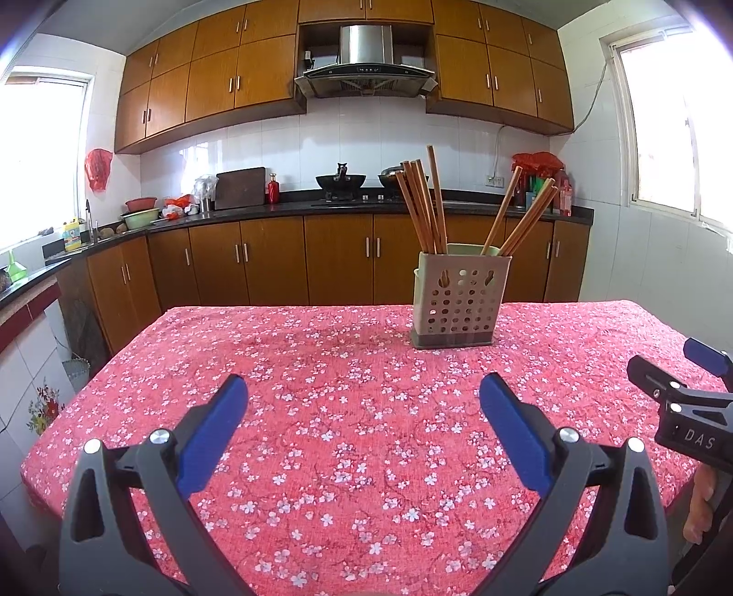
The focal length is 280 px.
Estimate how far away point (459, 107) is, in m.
1.561
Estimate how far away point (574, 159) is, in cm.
152.6
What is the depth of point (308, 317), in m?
0.504
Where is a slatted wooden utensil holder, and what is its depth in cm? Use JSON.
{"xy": [459, 286], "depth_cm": 37.2}
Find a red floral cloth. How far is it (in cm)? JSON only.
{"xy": [365, 470], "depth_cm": 21.6}
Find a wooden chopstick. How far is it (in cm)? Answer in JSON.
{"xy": [489, 240], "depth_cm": 34.1}
